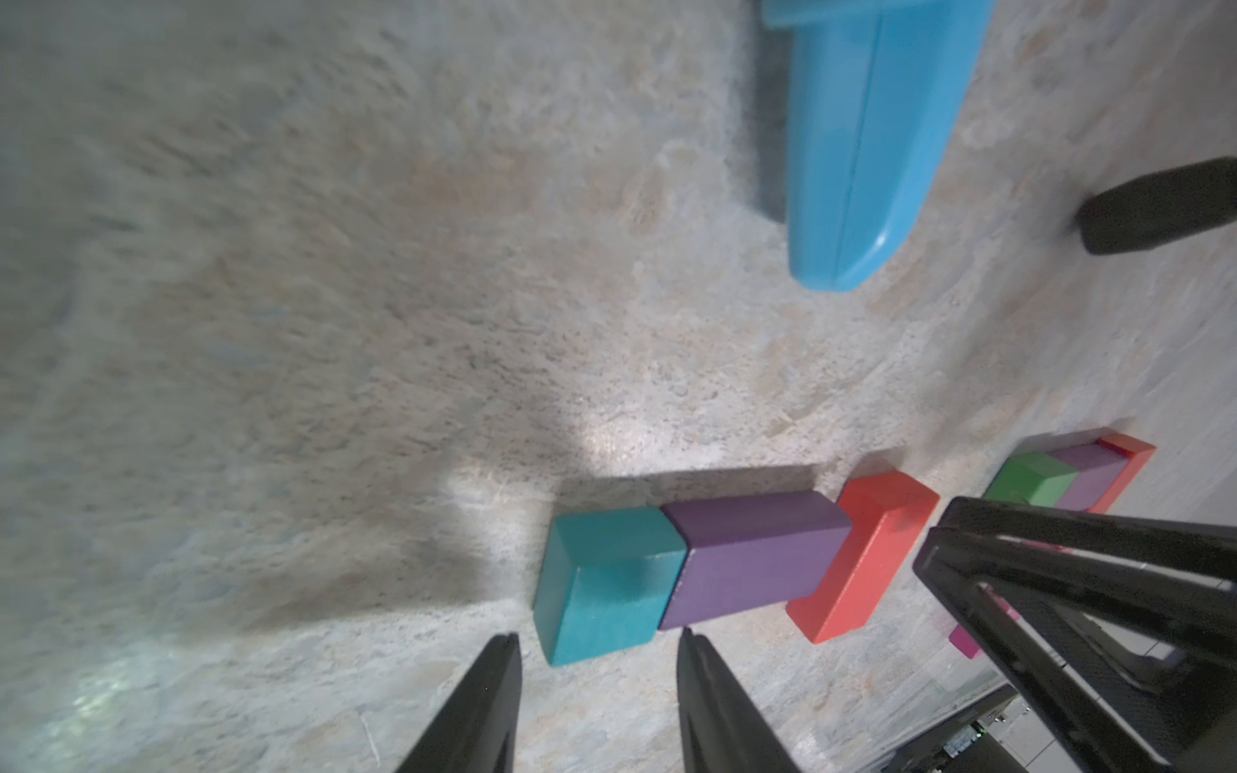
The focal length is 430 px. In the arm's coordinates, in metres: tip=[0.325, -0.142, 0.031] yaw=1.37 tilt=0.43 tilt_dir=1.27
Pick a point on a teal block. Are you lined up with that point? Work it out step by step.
Teal block: at (616, 554)
Going straight down, the gripper lands at: (595, 630)
Error right in the picture ≈ 0.005 m
Error up in the picture ≈ 0.019 m
Picture right, in the arm's axes = (cos(yaw), sin(yaw)) = (cos(1.37), sin(1.37)) = (0.199, 0.980)
Picture up, in the arm's axes = (-sin(yaw), cos(yaw)) = (-0.980, 0.199)
Move = error right × picture right + error up × picture up = 0.005 × (0.199, 0.980) + 0.019 × (-0.980, 0.199) = (-0.018, 0.009) m
Goal = tip + move = (0.325, -0.142) + (-0.018, 0.009) = (0.307, -0.133) m
Length of the move = √((-0.018)² + 0.009²) = 0.02012 m
Lined up (within 0.02 m)? 0.02012 ≥ 0.02, so no
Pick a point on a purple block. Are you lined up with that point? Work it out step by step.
Purple block: at (762, 543)
Going straight down, the gripper lands at: (595, 630)
Error right in the picture ≈ 0.045 m
Error up in the picture ≈ 0.008 m
Picture right, in the arm's axes = (cos(yaw), sin(yaw)) = (cos(1.37), sin(1.37)) = (0.199, 0.980)
Picture up, in the arm's axes = (-sin(yaw), cos(yaw)) = (-0.980, 0.199)
Move = error right × picture right + error up × picture up = 0.045 × (0.199, 0.980) + 0.008 × (-0.980, 0.199) = (0.001, 0.046) m
Goal = tip + move = (0.325, -0.142) + (0.001, 0.046) = (0.326, -0.096) m
Length of the move = √(0.001² + 0.046²) = 0.046 m
Lined up (within 0.02 m)? 0.046 ≥ 0.02, so no
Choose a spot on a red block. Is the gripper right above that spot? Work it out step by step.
Red block: at (886, 503)
Going straight down, the gripper lands at: (595, 630)
Error right in the picture ≈ 0.097 m
Error up in the picture ≈ 0.000 m
Picture right, in the arm's axes = (cos(yaw), sin(yaw)) = (cos(1.37), sin(1.37)) = (0.199, 0.980)
Picture up, in the arm's axes = (-sin(yaw), cos(yaw)) = (-0.980, 0.199)
Move = error right × picture right + error up × picture up = 0.097 × (0.199, 0.980) + 0.000 × (-0.980, 0.199) = (0.019, 0.095) m
Goal = tip + move = (0.325, -0.142) + (0.019, 0.095) = (0.344, -0.047) m
Length of the move = √(0.019² + 0.095²) = 0.097 m
Lined up (within 0.02 m)? 0.097 ≥ 0.02, so no
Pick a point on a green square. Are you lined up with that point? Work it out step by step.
Green square: at (1033, 478)
Going straight down, the gripper lands at: (595, 630)
Error right in the picture ≈ 0.198 m
Error up in the picture ≈ -0.024 m (as if seen from straight overhead; perspective puts the point's pixel above the landing spot)
Picture right, in the arm's axes = (cos(yaw), sin(yaw)) = (cos(1.37), sin(1.37)) = (0.199, 0.980)
Picture up, in the arm's axes = (-sin(yaw), cos(yaw)) = (-0.980, 0.199)
Move = error right × picture right + error up × picture up = 0.198 × (0.199, 0.980) + (-0.024) × (-0.980, 0.199) = (0.063, 0.189) m
Goal = tip + move = (0.325, -0.142) + (0.063, 0.189) = (0.388, 0.047) m
Length of the move = √(0.063² + 0.189²) = 0.199 m
Lined up (within 0.02 m)? 0.199 ≥ 0.02, so no
